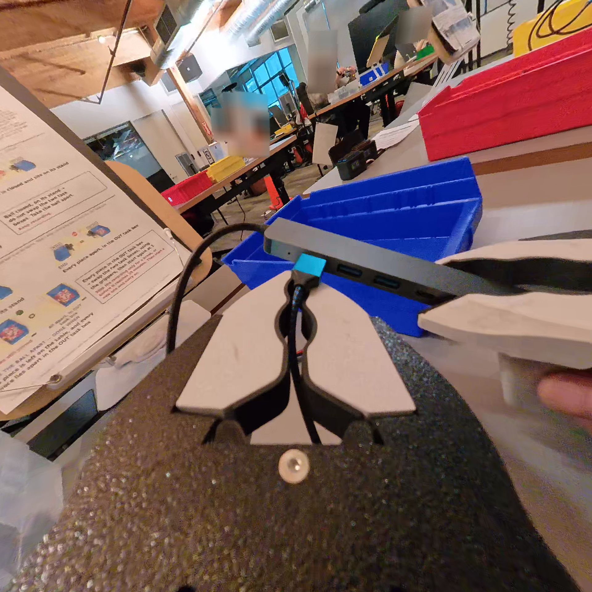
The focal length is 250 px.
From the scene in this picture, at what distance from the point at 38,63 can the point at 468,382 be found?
7.247 metres

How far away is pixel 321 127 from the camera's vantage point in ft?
10.030

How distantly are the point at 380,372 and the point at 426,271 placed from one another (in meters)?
0.073

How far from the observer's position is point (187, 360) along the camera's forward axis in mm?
76

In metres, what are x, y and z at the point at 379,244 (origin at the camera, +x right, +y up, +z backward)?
(0.141, 0.087, -0.417)

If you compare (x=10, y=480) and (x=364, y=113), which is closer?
(x=10, y=480)

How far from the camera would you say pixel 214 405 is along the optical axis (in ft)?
0.210

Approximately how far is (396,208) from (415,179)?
47 mm

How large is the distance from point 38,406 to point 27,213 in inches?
9.83

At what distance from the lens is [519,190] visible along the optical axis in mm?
369

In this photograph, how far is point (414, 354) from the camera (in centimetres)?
7.9

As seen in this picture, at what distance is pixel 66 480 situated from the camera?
313 millimetres

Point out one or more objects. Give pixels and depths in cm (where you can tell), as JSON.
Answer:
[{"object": "black lead", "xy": [186, 281]}, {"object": "braided cable", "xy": [294, 323]}, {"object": "blue plug", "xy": [308, 264], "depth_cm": 11.7}, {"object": "hub", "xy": [346, 256], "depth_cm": 12.3}]

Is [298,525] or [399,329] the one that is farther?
[399,329]

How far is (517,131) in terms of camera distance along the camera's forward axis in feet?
1.463

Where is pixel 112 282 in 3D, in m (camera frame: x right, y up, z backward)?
(-0.260, 0.019, -0.351)

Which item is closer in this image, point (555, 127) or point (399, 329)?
point (399, 329)

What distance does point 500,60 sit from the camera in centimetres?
110.5
